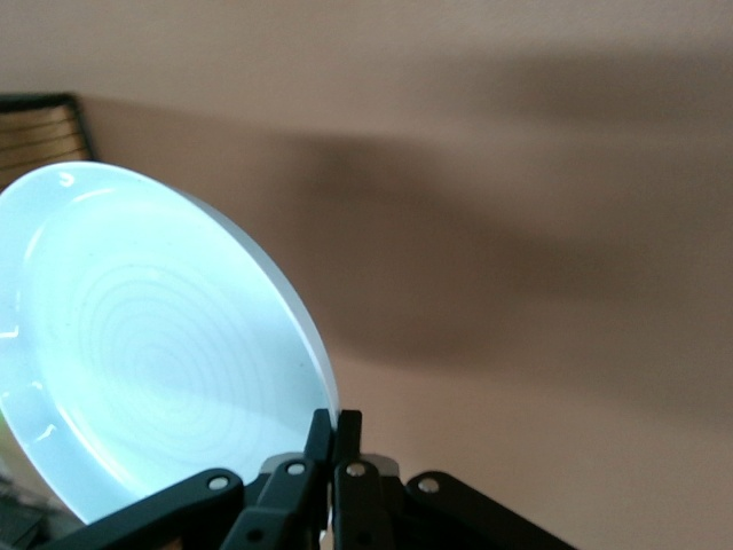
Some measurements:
Along the camera's viewing axis, pixel (71, 453) is 0.209 metres out.
From the viewpoint of this photo, pixel (450, 97) is 0.273 metres away.
From the viewpoint, pixel (377, 371) is farther than pixel (186, 369) by approximately 0.226 metres.
